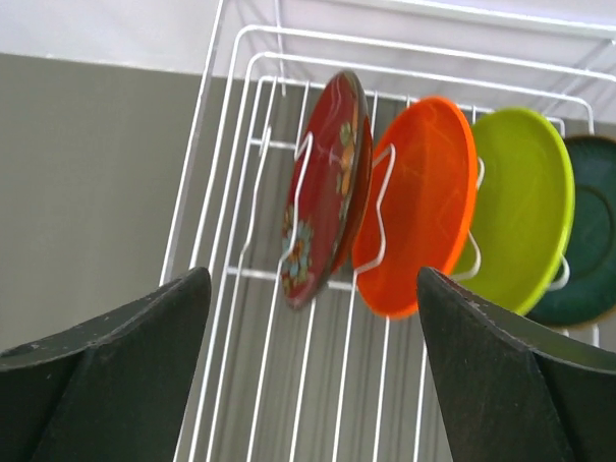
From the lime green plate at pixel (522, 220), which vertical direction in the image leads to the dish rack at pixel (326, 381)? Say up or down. Down.
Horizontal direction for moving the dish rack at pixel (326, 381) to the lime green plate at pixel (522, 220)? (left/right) Right.
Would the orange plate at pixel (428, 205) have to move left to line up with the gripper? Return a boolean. True
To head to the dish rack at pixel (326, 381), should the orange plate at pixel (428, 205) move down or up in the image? Down.
